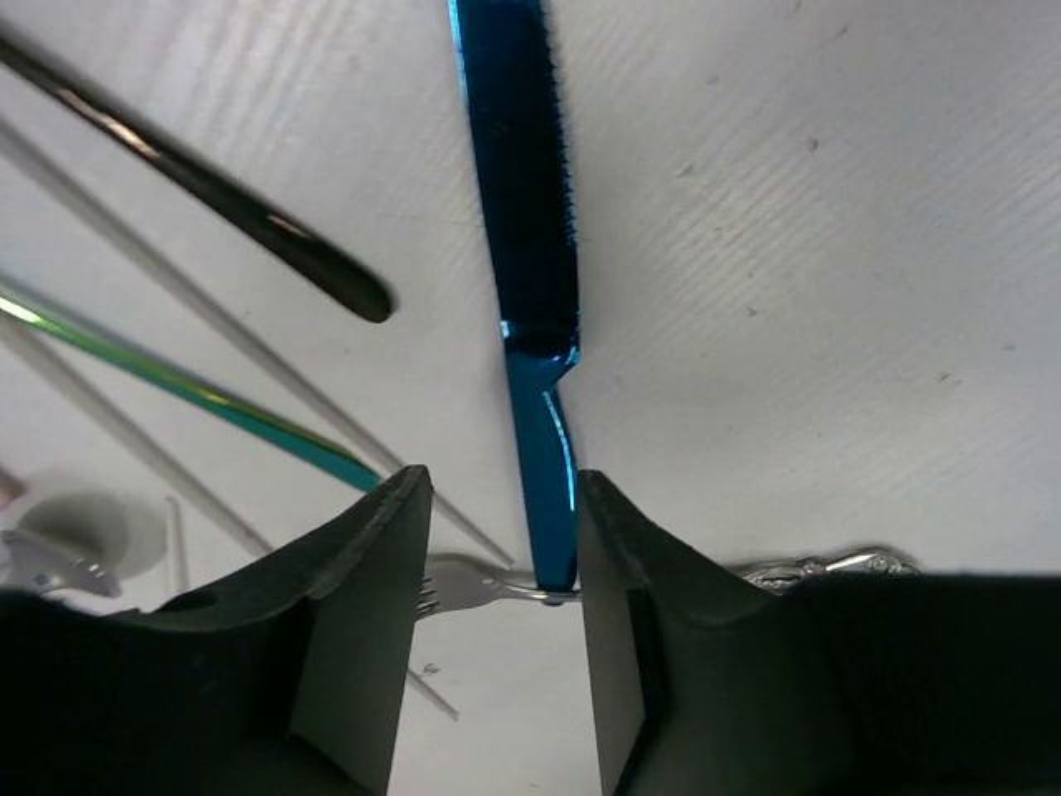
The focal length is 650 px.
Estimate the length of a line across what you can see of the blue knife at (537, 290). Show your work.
True size ≈ 1.9 cm
Edge pixels: (497, 296), (578, 285)
Size in the image = sqrt((578 - 497)^2 + (296 - 285)^2) = 82 px
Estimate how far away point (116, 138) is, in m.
0.14
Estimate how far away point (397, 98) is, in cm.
13.0
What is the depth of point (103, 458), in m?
0.20
